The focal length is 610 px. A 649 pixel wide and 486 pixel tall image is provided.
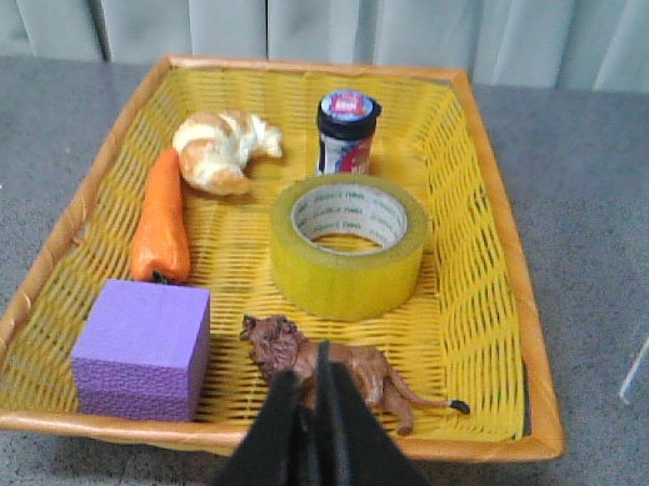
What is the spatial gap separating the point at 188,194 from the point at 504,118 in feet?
1.151

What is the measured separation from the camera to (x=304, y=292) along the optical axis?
1.350ft

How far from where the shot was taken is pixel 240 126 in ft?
1.713

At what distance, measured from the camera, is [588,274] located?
1.574 ft

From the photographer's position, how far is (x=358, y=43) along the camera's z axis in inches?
27.52

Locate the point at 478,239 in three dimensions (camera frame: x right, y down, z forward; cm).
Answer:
(10.5, -0.3, 42.6)

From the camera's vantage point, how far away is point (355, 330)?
41.5cm

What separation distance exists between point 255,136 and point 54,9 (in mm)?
335

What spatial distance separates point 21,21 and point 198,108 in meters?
0.291

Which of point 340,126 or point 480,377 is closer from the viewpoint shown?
point 480,377

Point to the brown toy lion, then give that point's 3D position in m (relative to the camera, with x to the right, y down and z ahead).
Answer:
(365, 369), at (0.023, 0.072, 0.351)

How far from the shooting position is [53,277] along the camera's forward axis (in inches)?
14.56

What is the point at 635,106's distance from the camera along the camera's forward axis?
695mm

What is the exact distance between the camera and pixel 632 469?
1.172ft

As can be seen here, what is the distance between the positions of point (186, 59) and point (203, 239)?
0.186 m

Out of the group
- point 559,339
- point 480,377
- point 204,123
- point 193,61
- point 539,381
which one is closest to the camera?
point 539,381

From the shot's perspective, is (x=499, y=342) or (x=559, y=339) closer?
(x=499, y=342)

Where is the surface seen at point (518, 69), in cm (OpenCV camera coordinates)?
(21.7, -19.5, 70.7)
